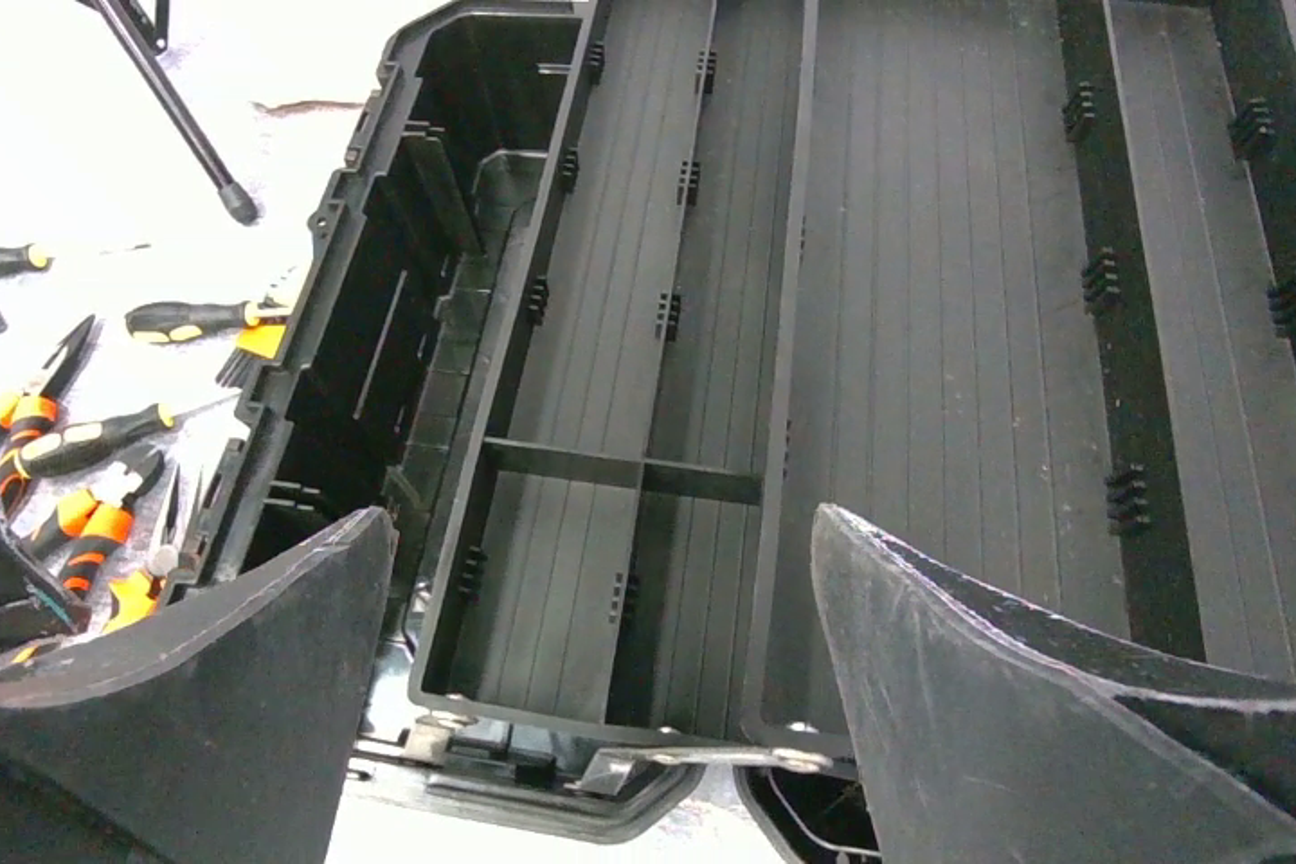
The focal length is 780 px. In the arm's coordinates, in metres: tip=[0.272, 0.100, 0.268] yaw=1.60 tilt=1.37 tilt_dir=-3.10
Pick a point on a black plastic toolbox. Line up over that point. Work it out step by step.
Black plastic toolbox: at (909, 260)
Going straight down, the gripper lands at: (632, 652)
Gap right in the image ~ 0.090 m
Gap up in the image ~ 0.104 m
Image right, in the arm's axes = (cos(yaw), sin(yaw)) = (cos(1.60), sin(1.60)) = (-0.029, 1.000)
Image up, in the arm's axes = (-sin(yaw), cos(yaw)) = (-1.000, -0.029)
Move = gap right * image right + gap up * image up = 0.090 * (-0.029, 1.000) + 0.104 * (-1.000, -0.029) = (-0.107, 0.087) m
Goal = tip + move = (0.272, 0.100) + (-0.107, 0.087) = (0.165, 0.187) m
Distance to move = sqrt((-0.107)**2 + 0.087**2) = 0.138 m
Lined up to begin with (within 0.02 m)? 0.138 >= 0.02, so no
